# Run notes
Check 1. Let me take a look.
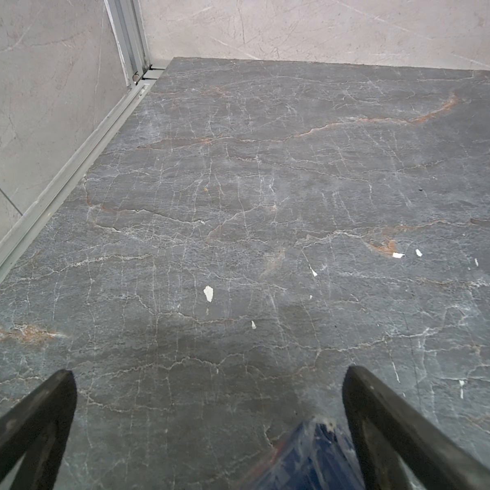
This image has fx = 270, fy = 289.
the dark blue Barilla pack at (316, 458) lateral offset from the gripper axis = 0.039 meters right
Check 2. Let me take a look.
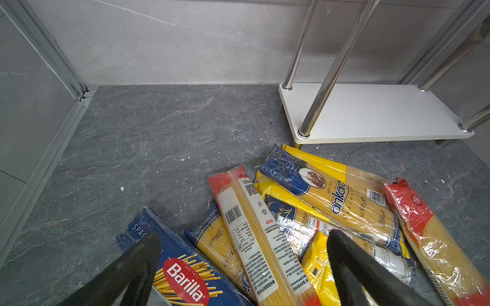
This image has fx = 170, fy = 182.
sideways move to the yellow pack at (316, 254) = 0.120 meters right
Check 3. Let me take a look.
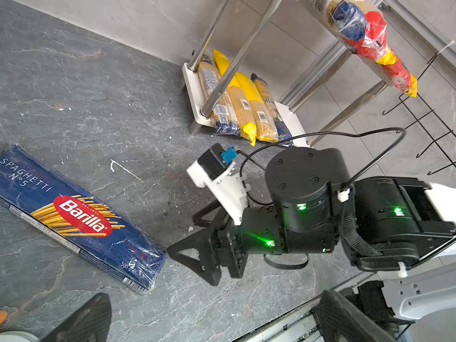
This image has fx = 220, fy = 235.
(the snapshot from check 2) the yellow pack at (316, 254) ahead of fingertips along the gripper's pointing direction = 0.113 meters
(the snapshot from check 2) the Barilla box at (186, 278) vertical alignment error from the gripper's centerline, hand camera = 0.186 meters down
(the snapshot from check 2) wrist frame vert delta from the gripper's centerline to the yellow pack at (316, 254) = 0.188 meters down
